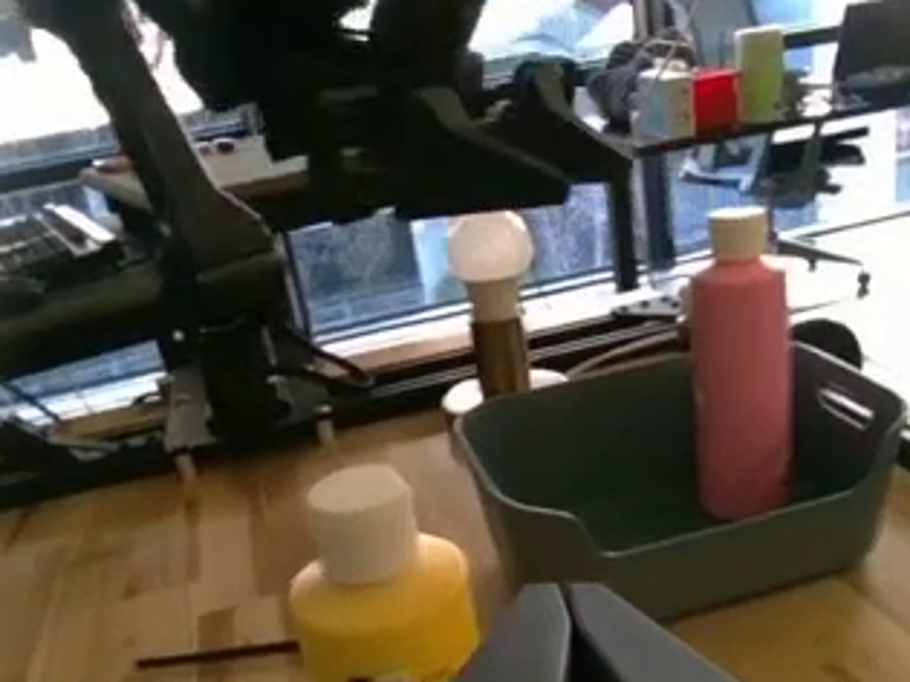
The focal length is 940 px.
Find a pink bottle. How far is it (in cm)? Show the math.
Position in the image: (738, 313)
Opposite edges: (694, 366), (789, 360)
Apparent span = √((789 − 694)² + (366 − 360)²) = 95 px
Actual span ≈ 4.8 cm
Distance = focal length × actual span ÷ apparent span = 940 × 4.8 ÷ 95 = 47.5 cm
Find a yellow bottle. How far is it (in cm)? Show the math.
Position in the image: (385, 611)
Opposite edges: (302, 639), (471, 600)
Apparent span = √((471 − 302)² + (639 − 600)²) = 173 px
Actual span ≈ 4.6 cm
Distance = focal length × actual span ÷ apparent span = 940 × 4.6 ÷ 173 = 25.0 cm
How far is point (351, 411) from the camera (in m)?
0.726
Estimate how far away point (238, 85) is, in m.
0.512
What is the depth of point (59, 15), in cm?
63.3
